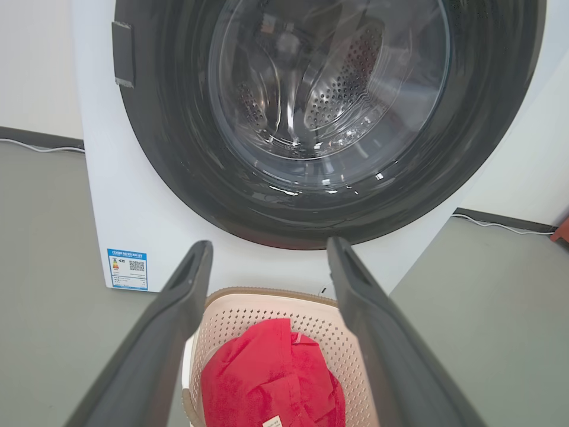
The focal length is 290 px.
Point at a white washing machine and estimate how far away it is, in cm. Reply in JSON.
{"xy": [297, 122], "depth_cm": 43.1}
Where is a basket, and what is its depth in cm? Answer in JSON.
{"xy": [239, 306], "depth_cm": 50.5}
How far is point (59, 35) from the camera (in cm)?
76.9
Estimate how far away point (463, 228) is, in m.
1.102
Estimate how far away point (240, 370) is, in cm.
44.0
